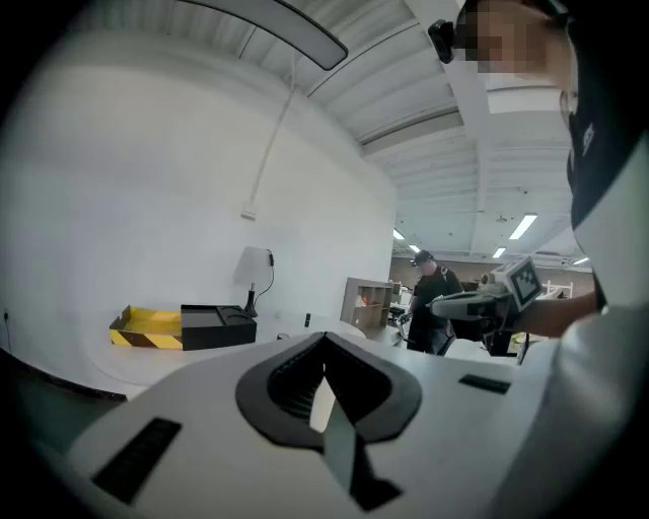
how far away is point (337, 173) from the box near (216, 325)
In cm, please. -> About 146cm.
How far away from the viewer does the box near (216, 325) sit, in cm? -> About 40cm.
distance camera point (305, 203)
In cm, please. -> About 113cm.
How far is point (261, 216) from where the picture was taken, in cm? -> About 91cm.
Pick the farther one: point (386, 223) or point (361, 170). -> Point (386, 223).
